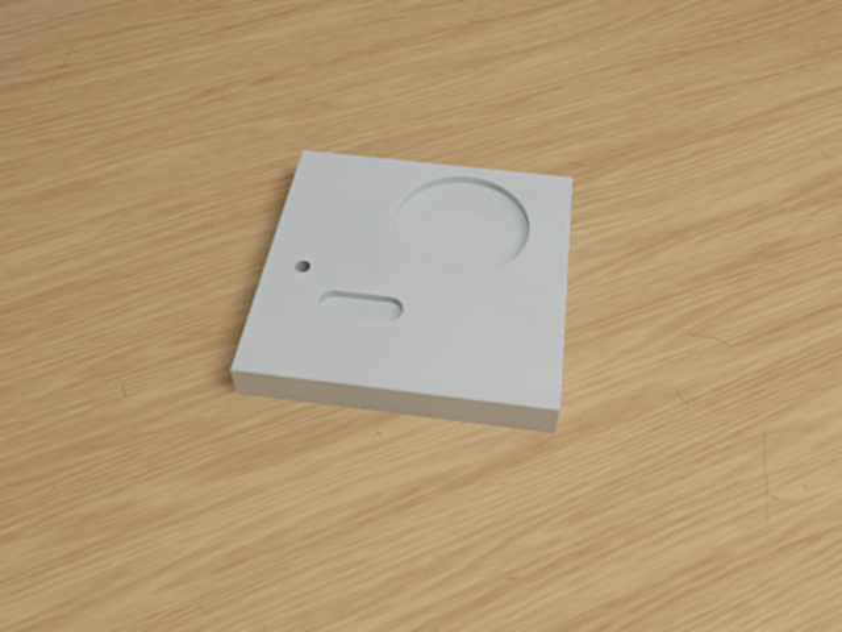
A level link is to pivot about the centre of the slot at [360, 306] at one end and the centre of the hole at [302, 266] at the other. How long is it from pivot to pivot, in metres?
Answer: 0.028
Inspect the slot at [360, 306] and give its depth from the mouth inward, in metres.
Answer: 0.003
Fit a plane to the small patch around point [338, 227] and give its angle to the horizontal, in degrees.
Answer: 0
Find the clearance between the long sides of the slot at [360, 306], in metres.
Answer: 0.011
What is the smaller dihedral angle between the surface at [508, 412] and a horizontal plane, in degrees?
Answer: 90
